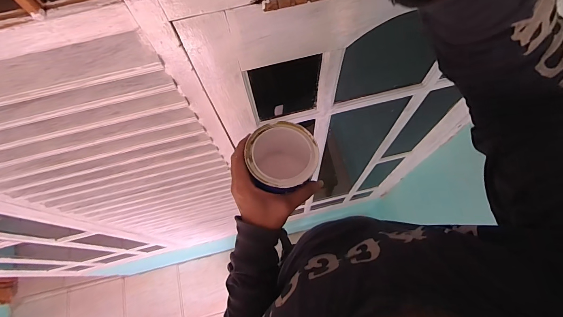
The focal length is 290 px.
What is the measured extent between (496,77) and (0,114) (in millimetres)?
547

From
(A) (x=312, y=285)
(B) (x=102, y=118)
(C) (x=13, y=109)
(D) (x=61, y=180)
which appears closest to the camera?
(A) (x=312, y=285)

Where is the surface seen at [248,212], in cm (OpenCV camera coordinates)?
(-4.4, 7.1, 38.5)

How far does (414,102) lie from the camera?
64.2cm

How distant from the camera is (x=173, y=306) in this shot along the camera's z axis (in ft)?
7.12

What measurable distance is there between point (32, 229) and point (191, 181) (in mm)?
489

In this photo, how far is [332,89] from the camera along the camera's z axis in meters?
0.51

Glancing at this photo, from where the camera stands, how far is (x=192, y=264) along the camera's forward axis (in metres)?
2.23

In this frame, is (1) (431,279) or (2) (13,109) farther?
(2) (13,109)

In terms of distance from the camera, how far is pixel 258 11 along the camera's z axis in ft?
1.07

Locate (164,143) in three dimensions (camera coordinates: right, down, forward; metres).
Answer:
(-0.214, -0.027, 0.532)

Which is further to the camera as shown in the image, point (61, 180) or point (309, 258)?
point (61, 180)

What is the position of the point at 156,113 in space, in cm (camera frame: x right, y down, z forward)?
(-19.2, -6.9, 44.7)

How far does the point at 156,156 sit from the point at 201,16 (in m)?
0.33

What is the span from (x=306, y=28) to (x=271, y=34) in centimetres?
4.8

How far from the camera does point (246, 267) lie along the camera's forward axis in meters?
0.39

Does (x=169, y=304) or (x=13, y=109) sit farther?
(x=169, y=304)

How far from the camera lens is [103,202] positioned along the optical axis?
0.72 m

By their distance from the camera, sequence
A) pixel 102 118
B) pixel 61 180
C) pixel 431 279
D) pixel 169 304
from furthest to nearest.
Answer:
pixel 169 304
pixel 61 180
pixel 102 118
pixel 431 279

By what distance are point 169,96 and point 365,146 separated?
1406 millimetres

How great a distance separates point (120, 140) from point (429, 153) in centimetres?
111.3

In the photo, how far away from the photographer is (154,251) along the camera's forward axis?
151.0 cm

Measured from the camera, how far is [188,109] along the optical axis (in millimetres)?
462
